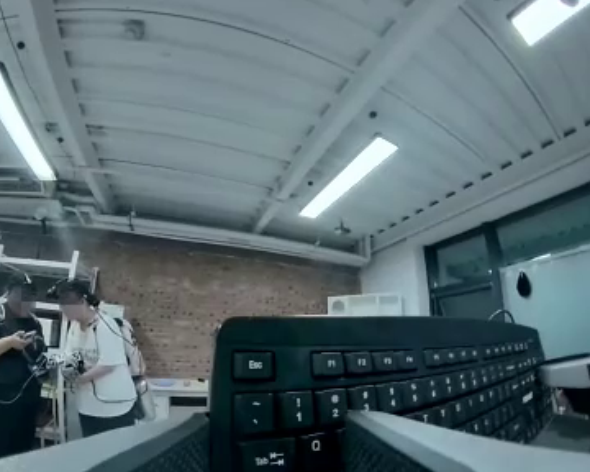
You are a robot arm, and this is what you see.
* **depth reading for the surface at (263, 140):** 7.2 feet
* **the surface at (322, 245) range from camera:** 14.1 feet
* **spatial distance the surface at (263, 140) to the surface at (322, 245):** 8.0 feet
